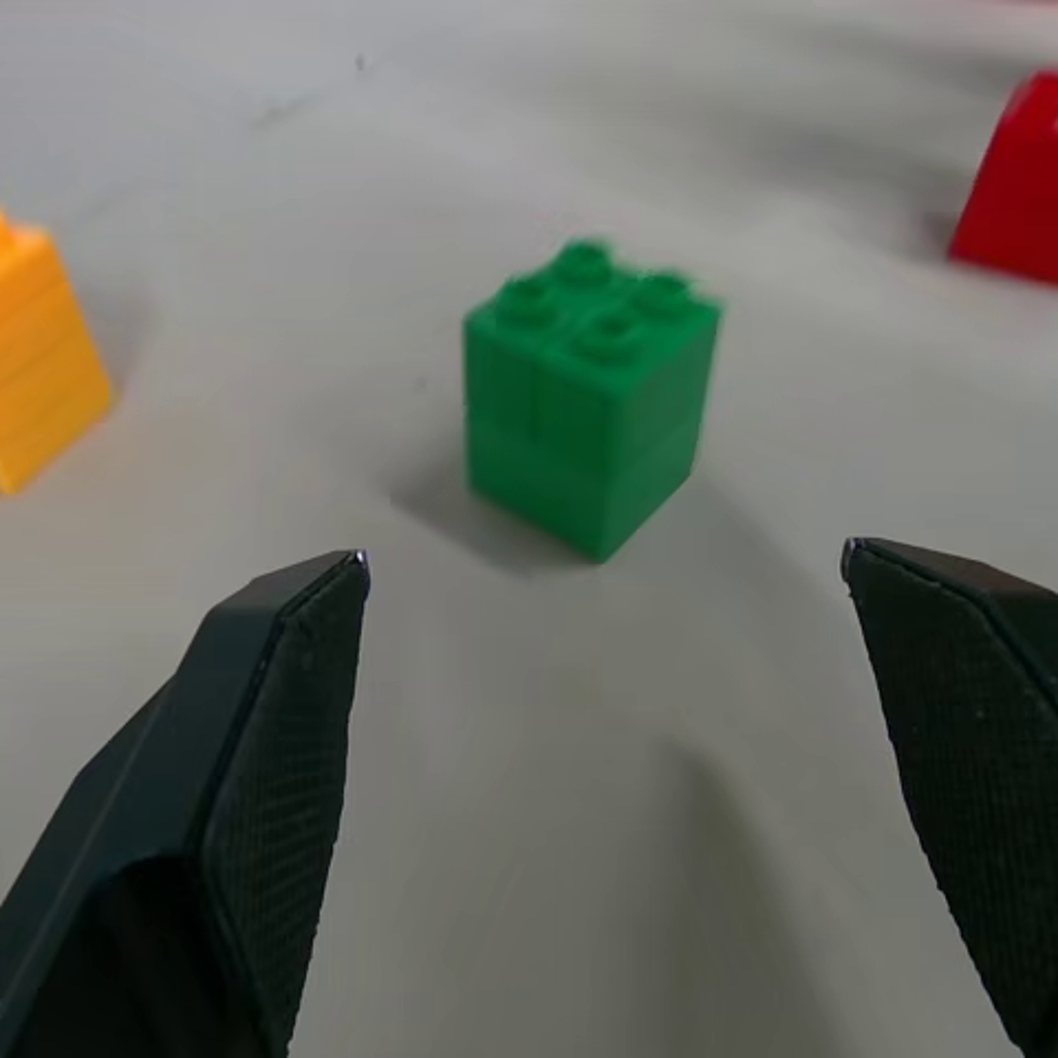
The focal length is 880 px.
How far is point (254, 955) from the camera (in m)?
0.063
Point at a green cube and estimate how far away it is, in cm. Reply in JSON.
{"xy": [587, 362], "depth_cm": 12.7}
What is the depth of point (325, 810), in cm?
8.1
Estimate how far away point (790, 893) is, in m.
0.106
